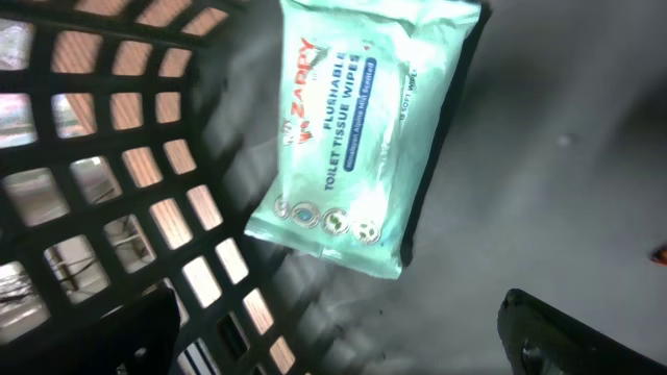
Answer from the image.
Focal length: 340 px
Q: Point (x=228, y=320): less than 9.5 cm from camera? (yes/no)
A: No
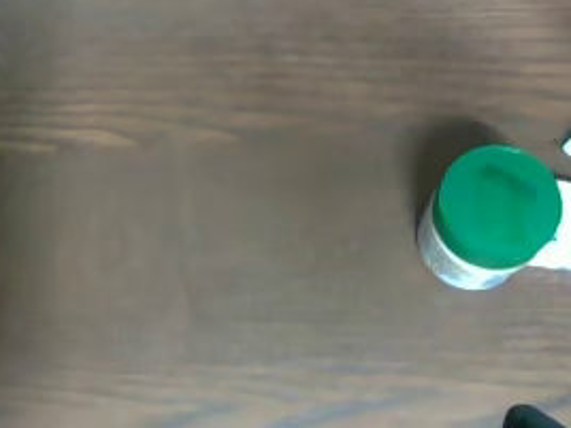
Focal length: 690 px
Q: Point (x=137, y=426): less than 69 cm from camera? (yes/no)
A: Yes
